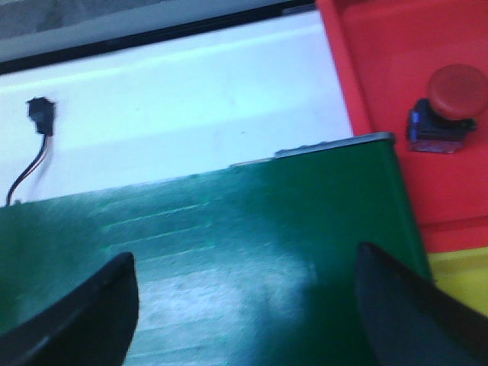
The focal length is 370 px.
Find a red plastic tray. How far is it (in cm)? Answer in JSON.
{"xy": [390, 43], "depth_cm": 32.8}
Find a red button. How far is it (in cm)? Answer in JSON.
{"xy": [458, 87], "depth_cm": 22.9}
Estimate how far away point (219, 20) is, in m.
0.370
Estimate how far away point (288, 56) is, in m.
0.349
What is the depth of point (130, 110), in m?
0.363
